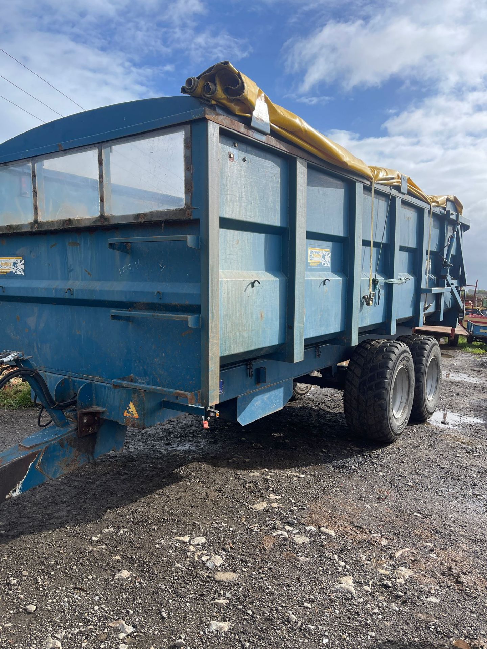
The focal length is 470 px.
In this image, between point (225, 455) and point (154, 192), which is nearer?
point (154, 192)

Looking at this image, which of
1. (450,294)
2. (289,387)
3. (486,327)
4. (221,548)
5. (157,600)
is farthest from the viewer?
(486,327)

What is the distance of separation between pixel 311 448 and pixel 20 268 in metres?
2.98

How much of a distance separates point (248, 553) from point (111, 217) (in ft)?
7.08

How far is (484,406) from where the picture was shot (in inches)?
252

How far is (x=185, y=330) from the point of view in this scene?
2.73m

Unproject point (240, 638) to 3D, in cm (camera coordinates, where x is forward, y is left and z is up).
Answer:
(212, 1, -141)

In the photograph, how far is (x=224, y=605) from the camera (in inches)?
91.7

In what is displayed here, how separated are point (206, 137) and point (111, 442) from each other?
1.95 meters

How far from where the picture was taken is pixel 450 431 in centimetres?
527

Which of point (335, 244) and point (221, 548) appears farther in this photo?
point (335, 244)

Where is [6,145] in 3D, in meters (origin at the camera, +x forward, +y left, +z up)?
(3.37, 1.68, 1.27)

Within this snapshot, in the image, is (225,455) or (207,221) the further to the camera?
(225,455)

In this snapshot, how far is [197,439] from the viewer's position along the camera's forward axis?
4.74 metres

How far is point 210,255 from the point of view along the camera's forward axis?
2559 millimetres

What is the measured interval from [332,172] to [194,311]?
180 centimetres

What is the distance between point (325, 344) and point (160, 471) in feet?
5.80

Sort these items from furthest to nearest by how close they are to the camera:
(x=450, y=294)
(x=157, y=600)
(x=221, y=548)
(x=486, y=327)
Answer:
(x=486, y=327) > (x=450, y=294) > (x=221, y=548) > (x=157, y=600)

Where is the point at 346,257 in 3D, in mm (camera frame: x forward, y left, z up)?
(4082, -886, 580)

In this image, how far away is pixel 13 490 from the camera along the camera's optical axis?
8.33 ft

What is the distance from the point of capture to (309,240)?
3.55m

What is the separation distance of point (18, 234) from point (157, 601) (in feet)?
8.45

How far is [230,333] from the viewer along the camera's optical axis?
2801 millimetres
